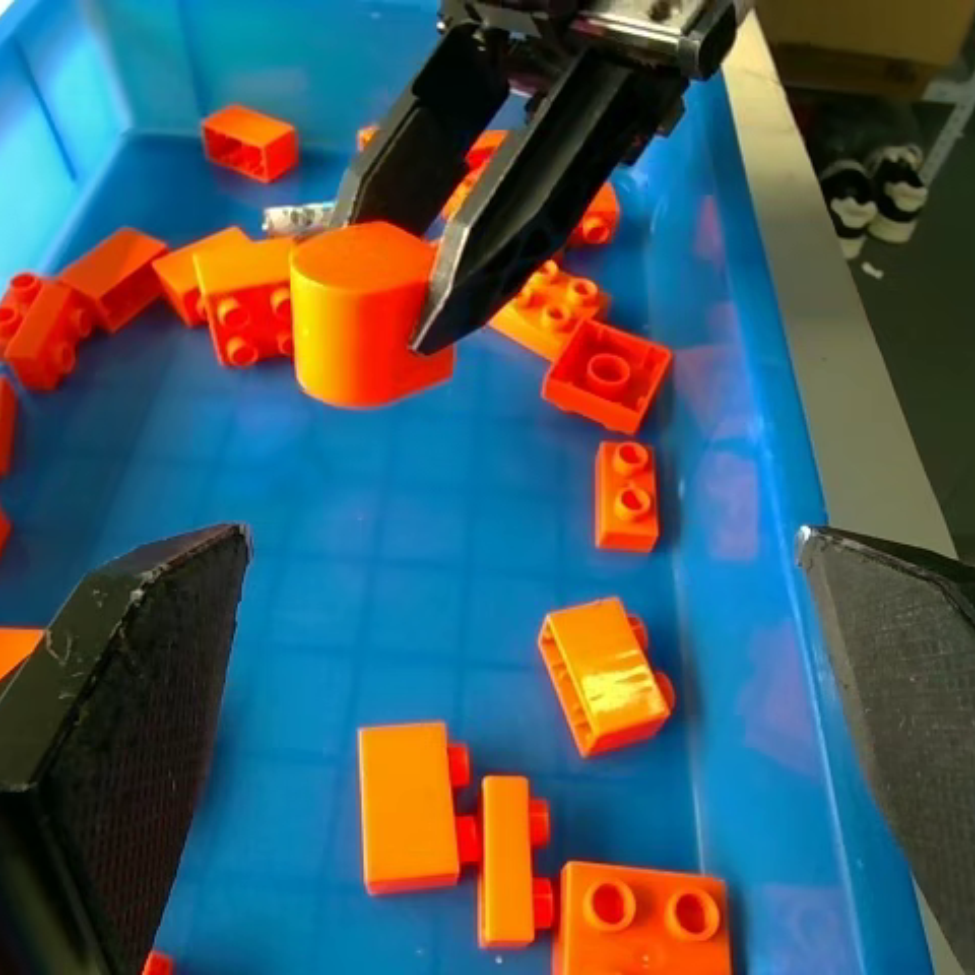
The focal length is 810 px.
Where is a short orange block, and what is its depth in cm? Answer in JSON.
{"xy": [648, 923], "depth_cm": 14.5}
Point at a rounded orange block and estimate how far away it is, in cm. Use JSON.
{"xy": [360, 275], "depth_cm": 17.0}
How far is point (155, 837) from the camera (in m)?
0.070
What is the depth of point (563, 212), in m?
0.173
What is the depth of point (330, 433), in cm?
22.8
